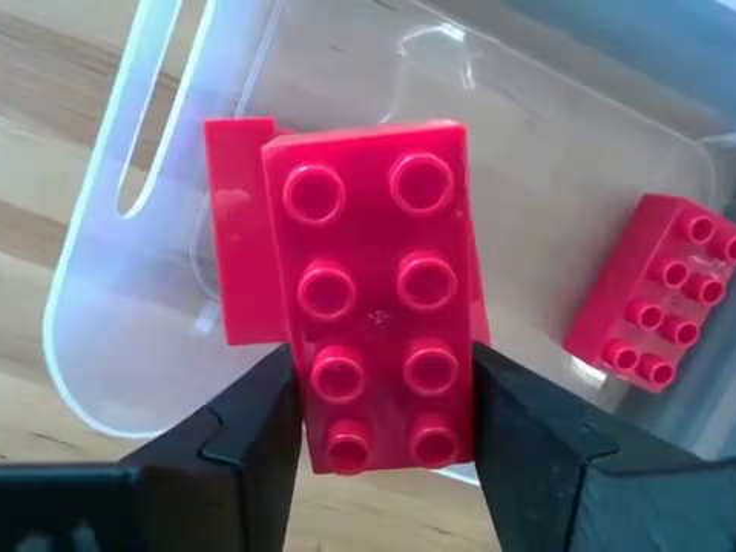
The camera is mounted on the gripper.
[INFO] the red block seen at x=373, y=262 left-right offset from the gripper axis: left: 5 mm
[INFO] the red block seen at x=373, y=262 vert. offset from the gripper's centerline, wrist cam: up: 29 mm
